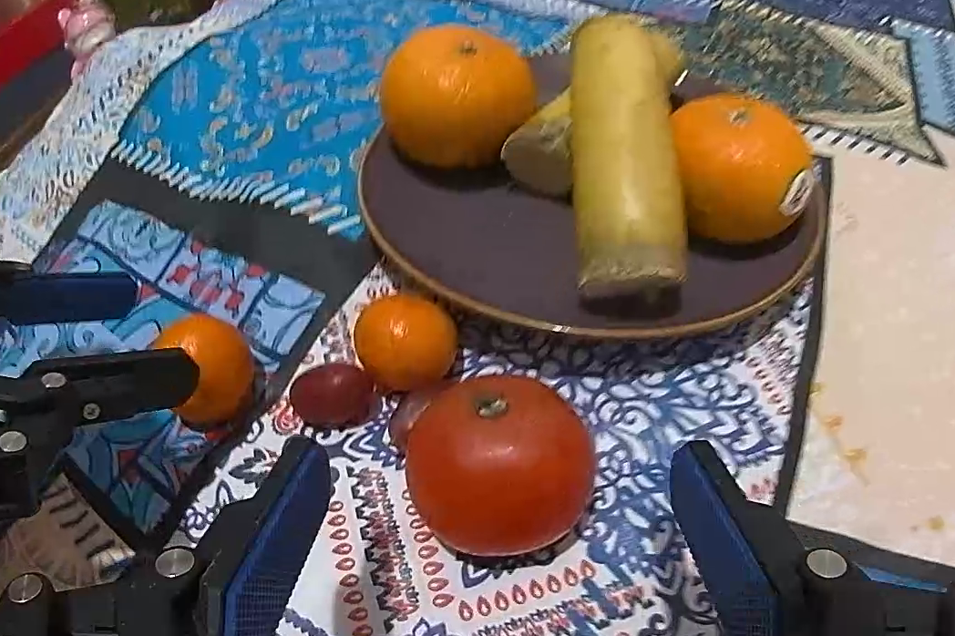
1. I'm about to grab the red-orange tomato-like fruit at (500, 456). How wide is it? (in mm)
That'd be about 47 mm.
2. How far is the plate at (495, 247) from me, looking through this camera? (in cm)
Its depth is about 21.3 cm.
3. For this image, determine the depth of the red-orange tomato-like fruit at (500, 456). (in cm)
12.8 cm.
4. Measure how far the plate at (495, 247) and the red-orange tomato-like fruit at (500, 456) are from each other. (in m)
It's about 0.103 m.
